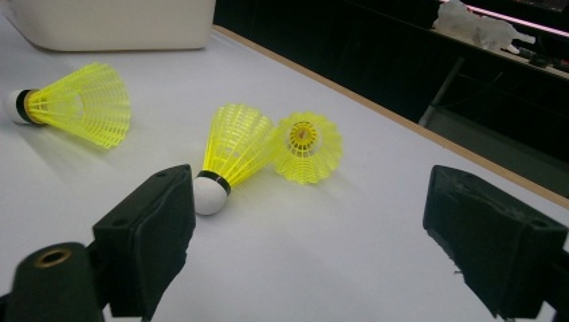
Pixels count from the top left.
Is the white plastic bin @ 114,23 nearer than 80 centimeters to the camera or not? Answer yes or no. Yes
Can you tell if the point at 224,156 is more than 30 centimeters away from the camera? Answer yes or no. No
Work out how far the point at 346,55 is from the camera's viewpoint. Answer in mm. It's roughly 1518 millimeters from the lens.
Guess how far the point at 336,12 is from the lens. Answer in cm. The point at 336,12 sits about 140.4 centimeters away.
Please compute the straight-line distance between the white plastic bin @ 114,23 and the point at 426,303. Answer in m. About 0.439 meters, straight-line.
